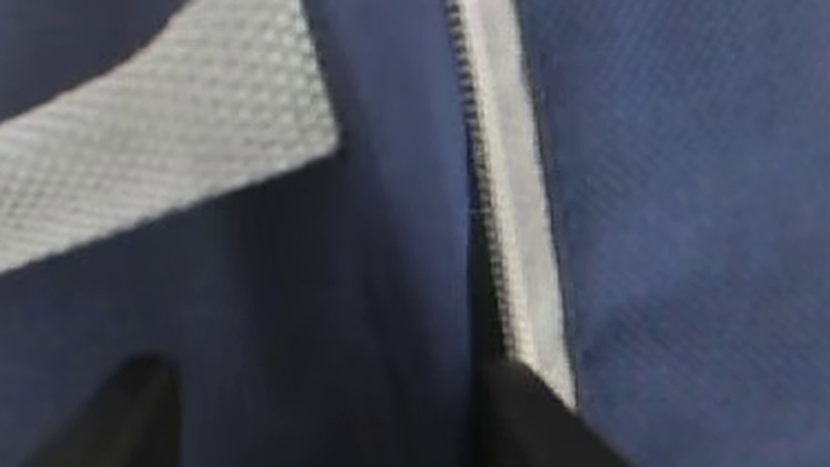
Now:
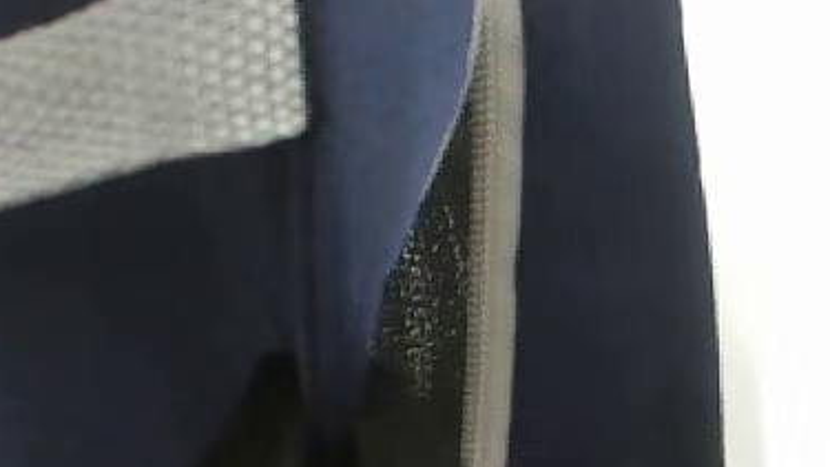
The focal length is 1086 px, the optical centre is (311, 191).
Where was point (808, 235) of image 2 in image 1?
out of view
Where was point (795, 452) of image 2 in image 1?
out of view
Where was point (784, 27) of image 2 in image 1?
out of view
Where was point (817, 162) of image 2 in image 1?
out of view
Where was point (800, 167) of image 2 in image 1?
out of view
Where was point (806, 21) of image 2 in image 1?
out of view
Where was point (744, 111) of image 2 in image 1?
out of view
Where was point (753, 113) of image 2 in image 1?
out of view
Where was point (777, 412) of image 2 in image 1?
out of view
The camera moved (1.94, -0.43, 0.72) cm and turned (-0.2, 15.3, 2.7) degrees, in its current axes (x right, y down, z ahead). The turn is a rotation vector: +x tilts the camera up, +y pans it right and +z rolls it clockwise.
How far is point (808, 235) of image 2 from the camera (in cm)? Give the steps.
Match in image 1: out of view, so can't triangulate
Depth ≈ 62.3 cm
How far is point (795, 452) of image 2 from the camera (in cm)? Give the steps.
Match in image 1: out of view, so can't triangulate
Depth ≈ 61.8 cm
